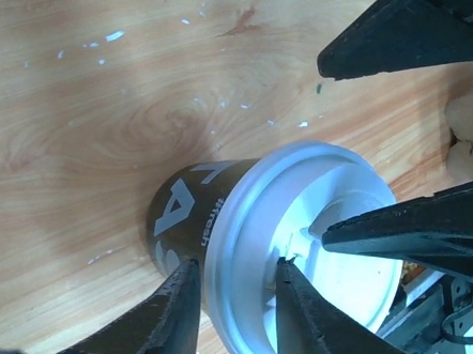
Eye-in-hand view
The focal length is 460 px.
what sideways move puts the gripper in line with the cup @ column 244, row 213 in m? Use signs: + is right.
0.002
how far forward must the claw go to be level with the cup @ column 244, row 213
In m, please.
0.014
